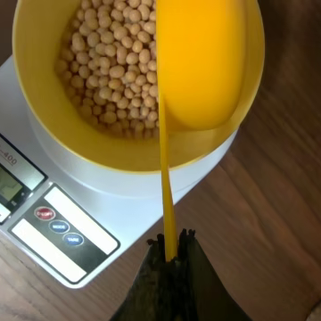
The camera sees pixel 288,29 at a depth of 22.0 cm.
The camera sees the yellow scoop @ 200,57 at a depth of 9.0 cm.
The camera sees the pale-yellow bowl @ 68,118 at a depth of 15.8 cm.
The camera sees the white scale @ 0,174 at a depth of 20.7 cm.
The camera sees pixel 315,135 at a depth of 23.6 cm.
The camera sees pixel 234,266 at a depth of 25.3 cm.
